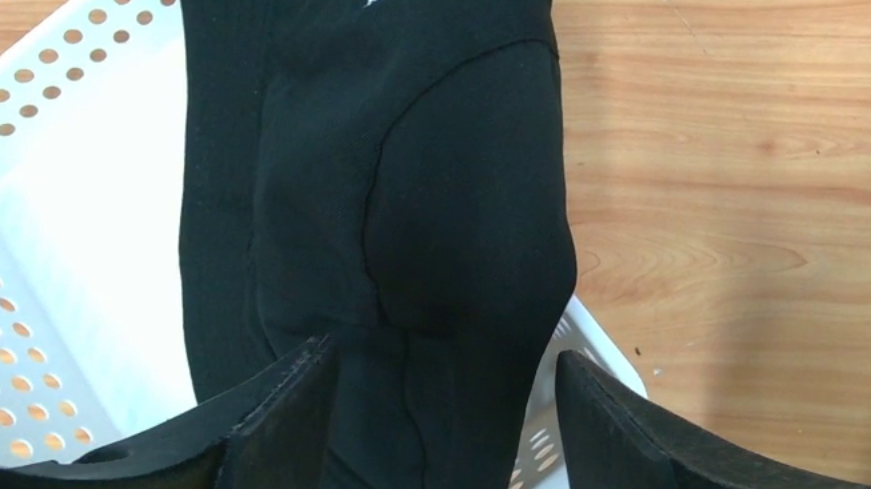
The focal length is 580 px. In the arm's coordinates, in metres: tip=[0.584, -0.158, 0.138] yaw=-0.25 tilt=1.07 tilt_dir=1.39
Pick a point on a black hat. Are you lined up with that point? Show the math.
Black hat: pixel (407, 161)
Spot straight below the gripper: (446, 358)
Gap right in the image ≈ -0.006 m
Gap up in the image ≈ 0.042 m
Image right, in the arm's axes = (cos(yaw), sin(yaw)) = (cos(-0.25), sin(-0.25)) = (0.969, -0.247)
Image up, in the arm's axes = (-sin(yaw), cos(yaw)) = (0.247, 0.969)
Move = gap right × image right + gap up × image up = -0.006 × (0.969, -0.247) + 0.042 × (0.247, 0.969) = (0.005, 0.042) m
Goal = tip + move = (0.584, -0.158) + (0.005, 0.042) = (0.589, -0.116) m
Length of the move = √(0.005² + 0.042²) = 0.042 m
Lined up (within 0.02 m)? 0.042 ≥ 0.02, so no
